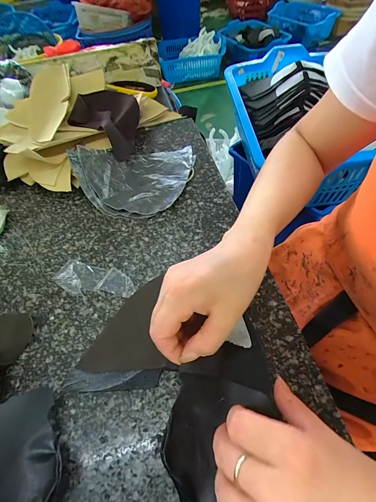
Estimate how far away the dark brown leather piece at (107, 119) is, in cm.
43.2
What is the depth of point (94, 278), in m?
0.317
